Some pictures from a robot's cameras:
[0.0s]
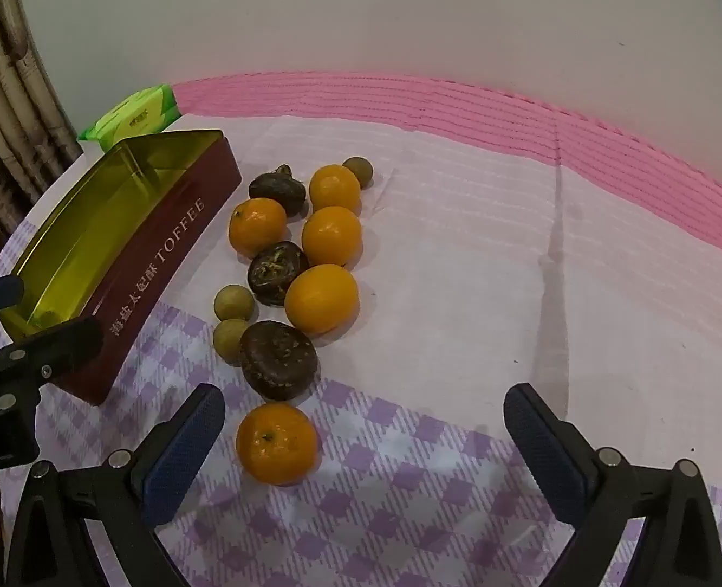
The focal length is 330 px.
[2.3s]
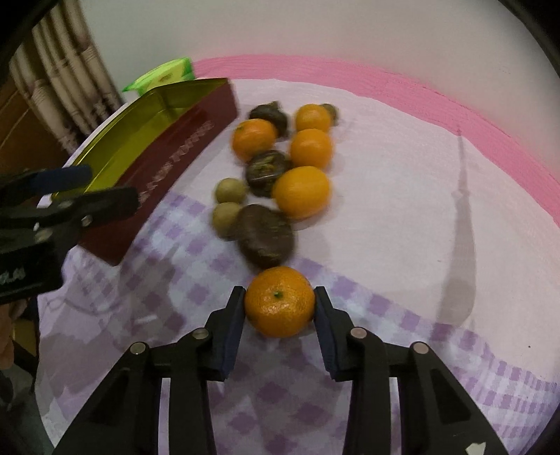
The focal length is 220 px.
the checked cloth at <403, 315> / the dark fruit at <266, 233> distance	10 cm.
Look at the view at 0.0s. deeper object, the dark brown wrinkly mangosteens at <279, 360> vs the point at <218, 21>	The point at <218, 21>.
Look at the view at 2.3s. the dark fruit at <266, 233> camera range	12 cm.
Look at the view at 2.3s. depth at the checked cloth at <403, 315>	12 cm.
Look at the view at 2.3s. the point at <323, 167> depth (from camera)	16 cm.
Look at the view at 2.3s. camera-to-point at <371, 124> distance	20 cm.
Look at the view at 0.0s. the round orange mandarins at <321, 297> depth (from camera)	17 cm.
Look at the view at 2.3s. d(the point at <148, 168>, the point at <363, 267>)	19 cm.
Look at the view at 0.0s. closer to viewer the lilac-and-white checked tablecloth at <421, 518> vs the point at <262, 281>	The lilac-and-white checked tablecloth at <421, 518>.
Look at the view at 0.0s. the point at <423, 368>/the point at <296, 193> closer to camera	The point at <423, 368>.
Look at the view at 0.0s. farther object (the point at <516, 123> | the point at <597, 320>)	The point at <516, 123>.
